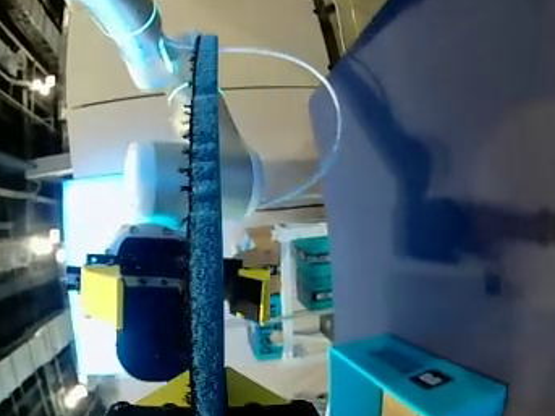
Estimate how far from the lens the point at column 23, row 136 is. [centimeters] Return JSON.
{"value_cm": 500.5}
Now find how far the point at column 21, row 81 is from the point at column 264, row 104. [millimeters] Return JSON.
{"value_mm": 5660}
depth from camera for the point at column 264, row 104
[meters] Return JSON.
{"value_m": 2.198}
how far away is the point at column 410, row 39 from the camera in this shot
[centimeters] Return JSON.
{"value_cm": 52.0}
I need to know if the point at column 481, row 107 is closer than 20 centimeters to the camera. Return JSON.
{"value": false}
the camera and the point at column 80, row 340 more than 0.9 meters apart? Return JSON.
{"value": true}
